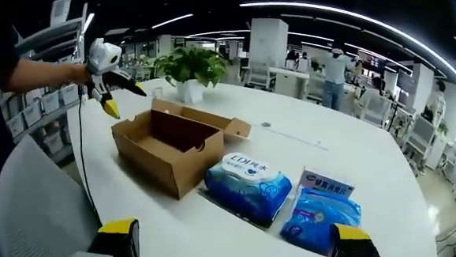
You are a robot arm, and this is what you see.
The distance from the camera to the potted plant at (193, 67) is 71.7 centimeters.
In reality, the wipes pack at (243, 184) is 14.3 centimeters wide.
